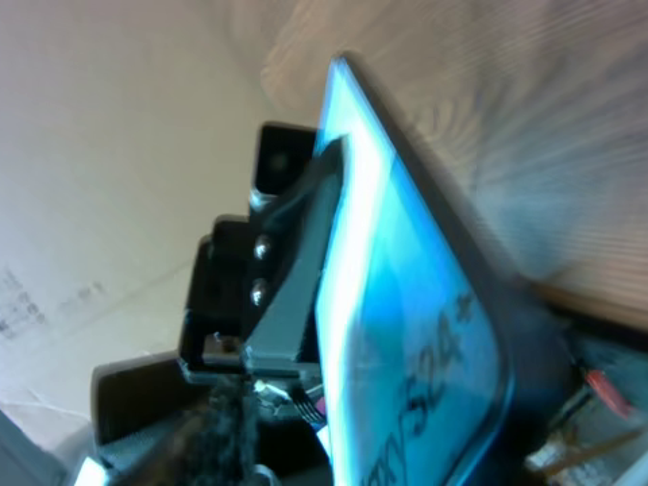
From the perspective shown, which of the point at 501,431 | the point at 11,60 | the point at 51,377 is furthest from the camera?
the point at 51,377

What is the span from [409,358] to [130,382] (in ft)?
0.63

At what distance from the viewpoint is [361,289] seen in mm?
103

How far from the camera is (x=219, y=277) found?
0.19 meters

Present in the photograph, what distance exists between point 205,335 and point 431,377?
13.6 centimetres

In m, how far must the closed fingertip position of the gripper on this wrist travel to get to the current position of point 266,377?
0.09

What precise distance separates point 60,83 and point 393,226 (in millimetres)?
882

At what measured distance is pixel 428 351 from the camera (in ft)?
0.22

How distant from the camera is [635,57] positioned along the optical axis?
0.20 meters

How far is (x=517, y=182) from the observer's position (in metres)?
0.34

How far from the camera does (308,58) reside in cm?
55.8

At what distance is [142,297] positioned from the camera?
863 millimetres

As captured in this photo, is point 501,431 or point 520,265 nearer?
point 501,431

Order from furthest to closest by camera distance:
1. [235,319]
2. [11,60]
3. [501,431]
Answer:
[11,60], [235,319], [501,431]

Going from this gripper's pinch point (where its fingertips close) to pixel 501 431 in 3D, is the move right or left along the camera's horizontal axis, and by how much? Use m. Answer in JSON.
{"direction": "right", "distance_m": 0.016}

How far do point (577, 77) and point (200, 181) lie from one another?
72.1 centimetres

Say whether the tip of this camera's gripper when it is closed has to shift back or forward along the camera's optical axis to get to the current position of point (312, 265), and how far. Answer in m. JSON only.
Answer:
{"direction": "forward", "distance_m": 0.044}

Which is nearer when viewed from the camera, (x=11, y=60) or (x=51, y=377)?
(x=11, y=60)

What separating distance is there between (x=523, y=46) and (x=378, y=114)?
21.1 centimetres

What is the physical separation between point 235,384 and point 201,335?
0.03 meters

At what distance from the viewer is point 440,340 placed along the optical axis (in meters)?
0.06

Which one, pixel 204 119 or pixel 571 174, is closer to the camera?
pixel 571 174

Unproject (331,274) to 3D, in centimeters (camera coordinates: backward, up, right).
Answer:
(-13.3, -1.0, 0.2)

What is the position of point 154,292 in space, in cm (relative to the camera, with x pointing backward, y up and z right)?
(-86.7, -9.6, -32.9)

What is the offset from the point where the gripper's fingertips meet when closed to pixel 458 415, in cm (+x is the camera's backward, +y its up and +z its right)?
(3.8, 1.2, 1.4)

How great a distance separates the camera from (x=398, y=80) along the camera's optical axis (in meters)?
0.40

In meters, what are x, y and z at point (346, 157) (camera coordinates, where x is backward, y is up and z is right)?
(-0.124, 0.024, 0.006)
